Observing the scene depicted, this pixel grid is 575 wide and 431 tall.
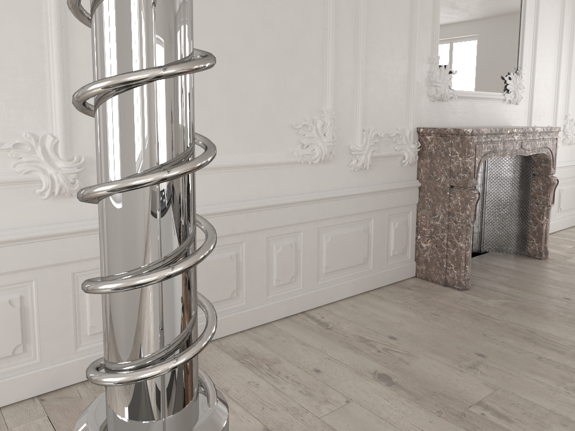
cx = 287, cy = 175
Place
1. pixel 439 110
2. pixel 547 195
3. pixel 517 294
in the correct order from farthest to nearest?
pixel 547 195
pixel 439 110
pixel 517 294

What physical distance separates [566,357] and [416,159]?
68.5 inches

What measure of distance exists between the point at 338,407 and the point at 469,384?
0.71m

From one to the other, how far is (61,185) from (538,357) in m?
2.67

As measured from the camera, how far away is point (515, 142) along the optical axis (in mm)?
4060

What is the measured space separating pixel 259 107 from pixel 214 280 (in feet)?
3.49

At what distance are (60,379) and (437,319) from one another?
2.26 metres

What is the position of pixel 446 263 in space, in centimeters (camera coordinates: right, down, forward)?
(124, 69, 389)

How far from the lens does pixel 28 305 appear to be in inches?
90.3

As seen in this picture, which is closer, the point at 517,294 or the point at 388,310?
the point at 388,310

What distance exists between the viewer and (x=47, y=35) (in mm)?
2227

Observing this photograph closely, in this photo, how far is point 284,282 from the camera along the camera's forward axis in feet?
10.6

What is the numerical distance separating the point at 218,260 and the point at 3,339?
3.70ft

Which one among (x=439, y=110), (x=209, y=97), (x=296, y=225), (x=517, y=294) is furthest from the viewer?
(x=439, y=110)

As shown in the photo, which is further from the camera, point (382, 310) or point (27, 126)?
point (382, 310)

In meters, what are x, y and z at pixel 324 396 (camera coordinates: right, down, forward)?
(0.18, 1.05, 2.36)

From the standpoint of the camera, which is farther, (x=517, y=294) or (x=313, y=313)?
(x=517, y=294)

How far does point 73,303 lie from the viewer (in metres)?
2.41

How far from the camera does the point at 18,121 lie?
2.19 m

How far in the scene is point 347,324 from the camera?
125 inches

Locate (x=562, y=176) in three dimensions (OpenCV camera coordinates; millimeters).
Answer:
(3188, 8, 5745)

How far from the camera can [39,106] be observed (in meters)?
2.24

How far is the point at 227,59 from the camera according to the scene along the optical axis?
2827mm
